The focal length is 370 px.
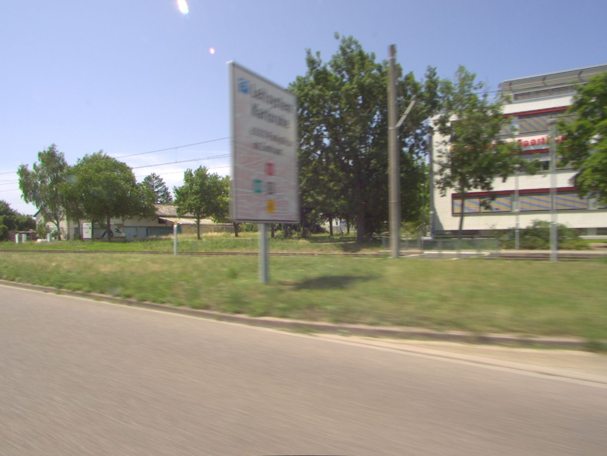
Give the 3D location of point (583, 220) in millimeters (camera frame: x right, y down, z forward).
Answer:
(22521, -593, 29977)

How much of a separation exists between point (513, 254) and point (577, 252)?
323 centimetres

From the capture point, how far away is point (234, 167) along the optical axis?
7534mm

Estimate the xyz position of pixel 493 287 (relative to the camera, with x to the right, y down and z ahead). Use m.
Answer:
(4.15, 1.24, 8.11)

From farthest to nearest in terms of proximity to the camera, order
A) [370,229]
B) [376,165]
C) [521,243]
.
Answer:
[370,229]
[376,165]
[521,243]

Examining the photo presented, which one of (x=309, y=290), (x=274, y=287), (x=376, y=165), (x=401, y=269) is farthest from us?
(x=376, y=165)

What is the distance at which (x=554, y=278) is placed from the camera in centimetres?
895

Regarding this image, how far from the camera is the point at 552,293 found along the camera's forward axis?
7.23 metres

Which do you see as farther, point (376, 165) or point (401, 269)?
point (376, 165)

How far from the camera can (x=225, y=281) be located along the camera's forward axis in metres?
8.99

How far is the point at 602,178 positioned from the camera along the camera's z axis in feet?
66.7

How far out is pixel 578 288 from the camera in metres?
7.57

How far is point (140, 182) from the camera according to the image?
50.4 metres

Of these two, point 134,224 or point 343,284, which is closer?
point 343,284

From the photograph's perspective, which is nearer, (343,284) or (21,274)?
(343,284)

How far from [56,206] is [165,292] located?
51.7m

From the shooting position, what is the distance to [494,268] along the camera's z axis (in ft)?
35.0

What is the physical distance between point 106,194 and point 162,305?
4679cm

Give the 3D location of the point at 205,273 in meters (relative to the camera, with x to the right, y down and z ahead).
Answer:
(-2.73, 1.21, 10.34)

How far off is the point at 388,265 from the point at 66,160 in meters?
53.8

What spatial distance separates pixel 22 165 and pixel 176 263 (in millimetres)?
47403

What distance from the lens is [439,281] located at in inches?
337

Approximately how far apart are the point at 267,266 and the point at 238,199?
14.0ft
